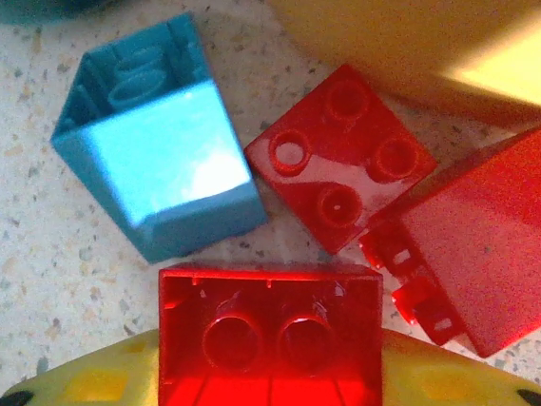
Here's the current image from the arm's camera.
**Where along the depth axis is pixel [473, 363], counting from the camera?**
7.1 cm, roughly.

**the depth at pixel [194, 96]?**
About 6.6 cm.

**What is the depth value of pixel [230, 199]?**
Roughly 8.2 cm from the viewpoint.

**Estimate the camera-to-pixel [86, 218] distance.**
Estimated at 10.4 cm.

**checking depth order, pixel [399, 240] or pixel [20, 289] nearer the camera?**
The nearer one is pixel [399, 240].

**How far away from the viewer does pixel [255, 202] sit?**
Roughly 8.5 cm from the viewpoint.

